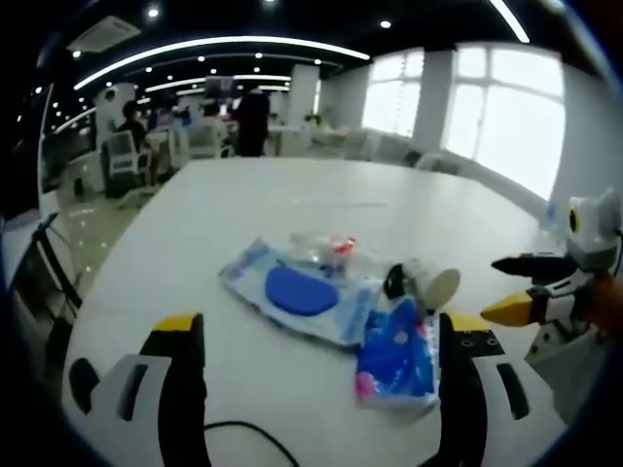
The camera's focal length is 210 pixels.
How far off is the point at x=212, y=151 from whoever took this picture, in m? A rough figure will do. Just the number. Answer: 2.07
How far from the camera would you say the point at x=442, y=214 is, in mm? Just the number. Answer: 630
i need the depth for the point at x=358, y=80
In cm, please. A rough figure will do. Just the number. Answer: 401
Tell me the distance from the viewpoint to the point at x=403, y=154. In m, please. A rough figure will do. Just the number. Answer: 2.37
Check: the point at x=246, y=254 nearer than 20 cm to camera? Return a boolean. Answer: False
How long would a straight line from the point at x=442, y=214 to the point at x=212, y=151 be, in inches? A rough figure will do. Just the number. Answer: 94
